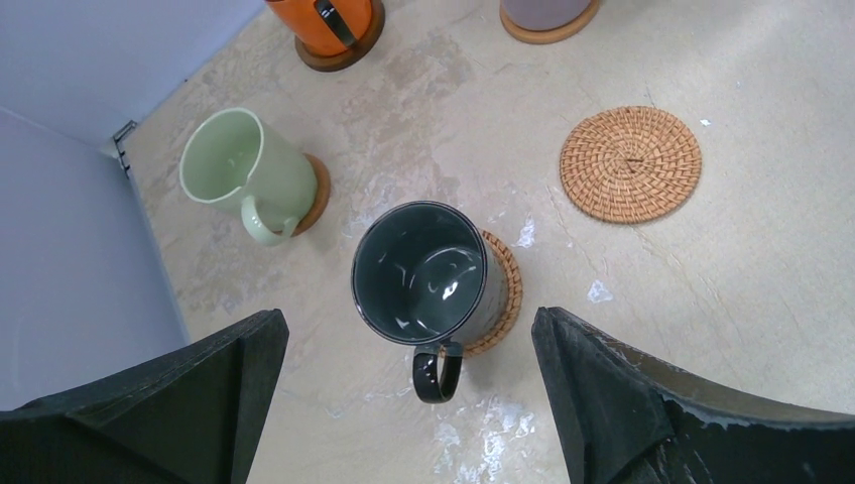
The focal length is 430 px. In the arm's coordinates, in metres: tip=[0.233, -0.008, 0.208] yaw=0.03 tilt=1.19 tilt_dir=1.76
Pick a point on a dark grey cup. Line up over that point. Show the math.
Dark grey cup: pixel (429, 282)
Going straight down, the gripper lands at: (516, 360)
Error right in the picture ≈ -0.064 m
Error up in the picture ≈ 0.061 m
Picture right, in the arm's axes = (cos(yaw), sin(yaw)) = (cos(0.03), sin(0.03)) = (1.000, 0.030)
Picture up, in the arm's axes = (-sin(yaw), cos(yaw)) = (-0.030, 1.000)
Move = error right × picture right + error up × picture up = -0.064 × (1.000, 0.030) + 0.061 × (-0.030, 1.000) = (-0.066, 0.059) m
Goal = tip + move = (0.233, -0.008) + (-0.066, 0.059) = (0.167, 0.051) m
Distance to move = √((-0.066)² + 0.059²) = 0.089 m
Lined up before moving (within 0.02 m)? 0.089 ≥ 0.02, so no
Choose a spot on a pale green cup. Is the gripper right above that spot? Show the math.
Pale green cup: pixel (253, 170)
Going straight down, the gripper lands at: (516, 360)
Error right in the picture ≈ -0.180 m
Error up in the picture ≈ 0.140 m
Picture right, in the arm's axes = (cos(yaw), sin(yaw)) = (cos(0.03), sin(0.03)) = (1.000, 0.030)
Picture up, in the arm's axes = (-sin(yaw), cos(yaw)) = (-0.030, 1.000)
Move = error right × picture right + error up × picture up = -0.180 × (1.000, 0.030) + 0.140 × (-0.030, 1.000) = (-0.184, 0.135) m
Goal = tip + move = (0.233, -0.008) + (-0.184, 0.135) = (0.049, 0.127) m
Distance to move = √((-0.184)² + 0.135²) = 0.228 m
Lined up (within 0.02 m)? 0.228 ≥ 0.02, so no
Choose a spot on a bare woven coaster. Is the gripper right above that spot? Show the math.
Bare woven coaster: pixel (630, 153)
Going straight down, the gripper lands at: (516, 360)
Error right in the picture ≈ 0.098 m
Error up in the picture ≈ 0.149 m
Picture right, in the arm's axes = (cos(yaw), sin(yaw)) = (cos(0.03), sin(0.03)) = (1.000, 0.030)
Picture up, in the arm's axes = (-sin(yaw), cos(yaw)) = (-0.030, 1.000)
Move = error right × picture right + error up × picture up = 0.098 × (1.000, 0.030) + 0.149 × (-0.030, 1.000) = (0.094, 0.152) m
Goal = tip + move = (0.233, -0.008) + (0.094, 0.152) = (0.327, 0.144) m
Distance to move = √(0.094² + 0.152²) = 0.179 m
Lined up (within 0.02 m)? 0.179 ≥ 0.02, so no
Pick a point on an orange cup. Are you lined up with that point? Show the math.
Orange cup: pixel (328, 22)
Going straight down, the gripper lands at: (516, 360)
Error right in the picture ≈ -0.136 m
Error up in the picture ≈ 0.289 m
Picture right, in the arm's axes = (cos(yaw), sin(yaw)) = (cos(0.03), sin(0.03)) = (1.000, 0.030)
Picture up, in the arm's axes = (-sin(yaw), cos(yaw)) = (-0.030, 1.000)
Move = error right × picture right + error up × picture up = -0.136 × (1.000, 0.030) + 0.289 × (-0.030, 1.000) = (-0.145, 0.285) m
Goal = tip + move = (0.233, -0.008) + (-0.145, 0.285) = (0.088, 0.277) m
Distance to move = √((-0.145)² + 0.285²) = 0.320 m
Lined up (within 0.02 m)? 0.320 ≥ 0.02, so no
